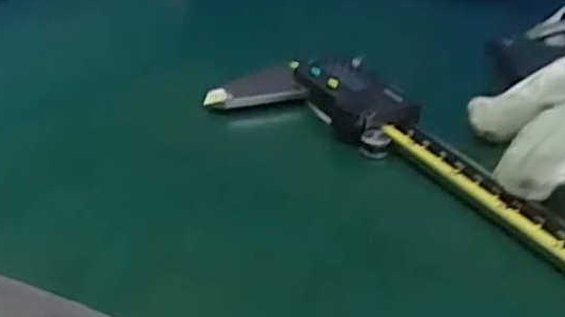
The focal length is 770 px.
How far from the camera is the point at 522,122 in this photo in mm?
318

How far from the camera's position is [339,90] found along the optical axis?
336 millimetres

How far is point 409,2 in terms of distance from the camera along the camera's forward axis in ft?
1.651

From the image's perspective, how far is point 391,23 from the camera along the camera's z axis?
1.737 ft

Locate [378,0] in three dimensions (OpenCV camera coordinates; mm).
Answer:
(65, -107, 530)

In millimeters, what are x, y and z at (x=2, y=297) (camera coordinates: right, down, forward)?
(-78, 39, 213)

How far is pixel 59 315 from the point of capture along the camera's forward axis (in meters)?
0.208

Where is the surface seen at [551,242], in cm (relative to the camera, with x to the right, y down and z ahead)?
(8.7, 2.7, 25.2)

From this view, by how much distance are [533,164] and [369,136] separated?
67 millimetres

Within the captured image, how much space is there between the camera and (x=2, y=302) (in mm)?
211

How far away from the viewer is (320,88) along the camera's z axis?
343mm

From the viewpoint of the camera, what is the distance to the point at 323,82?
1.134 feet

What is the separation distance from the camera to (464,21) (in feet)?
1.647
